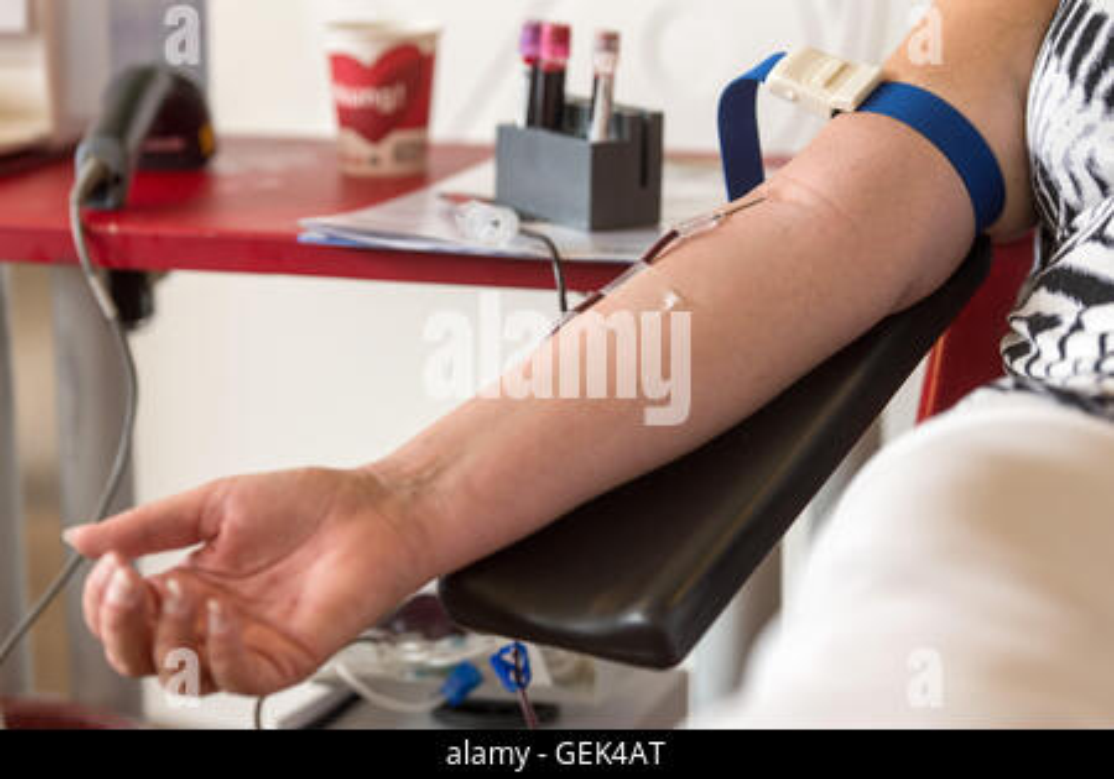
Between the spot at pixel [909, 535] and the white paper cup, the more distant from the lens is the white paper cup.
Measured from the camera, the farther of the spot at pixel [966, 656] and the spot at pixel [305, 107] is the spot at pixel [305, 107].
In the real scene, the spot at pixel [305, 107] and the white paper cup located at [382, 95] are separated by 0.272 m, point to point.
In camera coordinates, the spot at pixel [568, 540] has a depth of 0.959 m.
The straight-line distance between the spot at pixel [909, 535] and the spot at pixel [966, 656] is 0.060 m.
